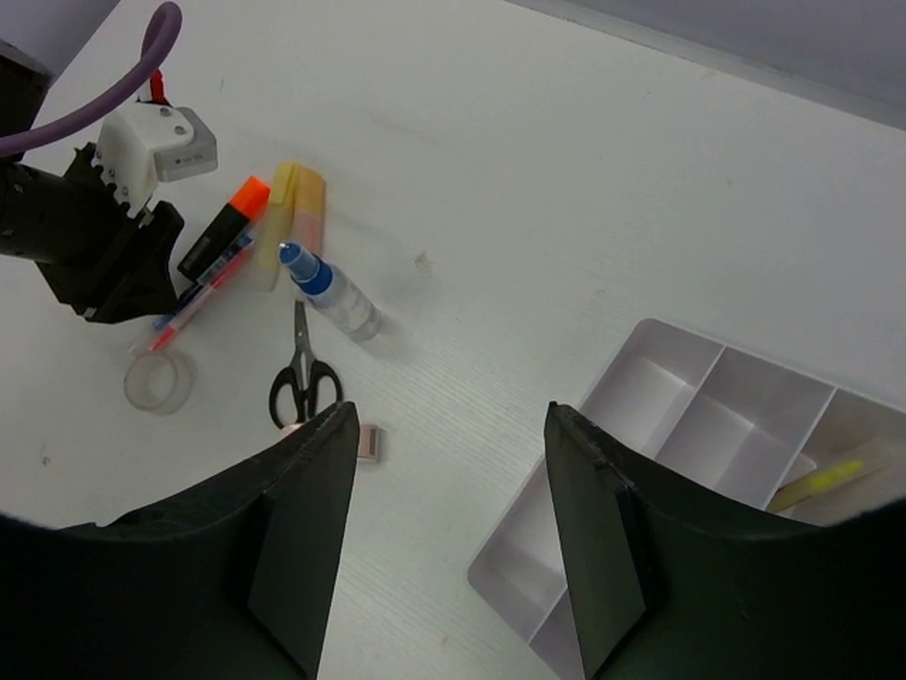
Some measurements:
1. Suppose you drive the end effector forward by 0.2 metres. Would you still come up short of the white organiser tray seen at [734, 421]? Format: JSON
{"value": false}
2. Is the bottle seen at [331, 293] less than 0.56 metres from the gripper's fingertips? Format: JSON
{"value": true}
3. What left-right shift would put the TCP in line with the orange cap seen at [249, 199] in metres? A rough figure will do. Format: JSON Count right as positive.
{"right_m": -0.17}
4. distance camera the scissors seen at [303, 378]
I need it in metres. A rough figure will do. Format: JSON
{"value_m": 0.44}
